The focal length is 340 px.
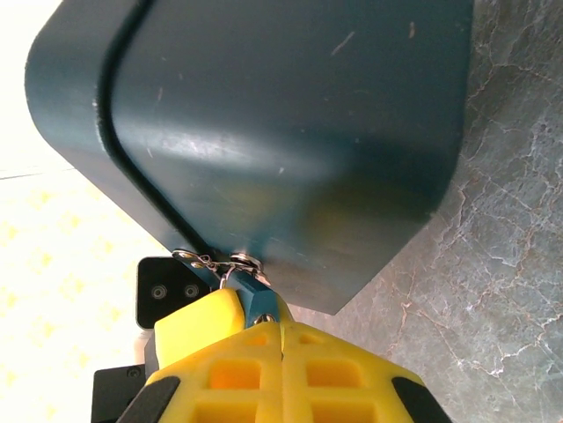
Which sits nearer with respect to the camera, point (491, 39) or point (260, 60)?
point (260, 60)

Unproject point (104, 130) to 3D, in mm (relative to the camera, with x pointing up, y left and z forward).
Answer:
(16, 37, 69)

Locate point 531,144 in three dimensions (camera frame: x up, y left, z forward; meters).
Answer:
(0.024, -0.093, 0.128)

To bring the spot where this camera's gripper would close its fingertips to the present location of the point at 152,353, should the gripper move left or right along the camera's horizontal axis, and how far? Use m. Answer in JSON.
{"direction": "left", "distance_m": 0.050}

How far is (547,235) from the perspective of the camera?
129 millimetres

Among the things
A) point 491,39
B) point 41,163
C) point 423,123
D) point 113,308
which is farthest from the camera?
point 41,163

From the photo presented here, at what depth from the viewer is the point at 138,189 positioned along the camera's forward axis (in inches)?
3.29

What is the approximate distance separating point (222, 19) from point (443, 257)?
0.170 meters

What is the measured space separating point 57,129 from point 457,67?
82mm

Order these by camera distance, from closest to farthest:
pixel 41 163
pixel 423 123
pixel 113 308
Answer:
pixel 423 123, pixel 113 308, pixel 41 163

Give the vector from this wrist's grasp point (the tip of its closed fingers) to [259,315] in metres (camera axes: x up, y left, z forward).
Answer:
(0.002, 0.008, 0.013)

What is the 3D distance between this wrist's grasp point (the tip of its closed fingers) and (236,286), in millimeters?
33

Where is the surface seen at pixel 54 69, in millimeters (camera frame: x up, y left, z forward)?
(28, 46, 68)

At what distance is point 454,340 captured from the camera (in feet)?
0.633

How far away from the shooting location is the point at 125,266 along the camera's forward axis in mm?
725

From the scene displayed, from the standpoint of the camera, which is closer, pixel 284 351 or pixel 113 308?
pixel 284 351

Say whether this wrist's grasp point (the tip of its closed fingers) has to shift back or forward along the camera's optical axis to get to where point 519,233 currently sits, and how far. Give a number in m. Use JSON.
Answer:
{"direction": "forward", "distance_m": 0.047}

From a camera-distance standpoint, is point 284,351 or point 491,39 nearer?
point 284,351

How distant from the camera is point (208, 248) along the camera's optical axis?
12.6cm

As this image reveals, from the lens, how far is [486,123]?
0.146 meters

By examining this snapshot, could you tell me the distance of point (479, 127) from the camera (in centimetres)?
15.0

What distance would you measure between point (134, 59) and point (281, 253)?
69 millimetres

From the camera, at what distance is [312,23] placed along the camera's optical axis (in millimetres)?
70

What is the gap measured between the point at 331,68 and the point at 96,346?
764 mm

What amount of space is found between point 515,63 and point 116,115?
0.140 m

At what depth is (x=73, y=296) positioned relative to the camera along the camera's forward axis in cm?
68.7
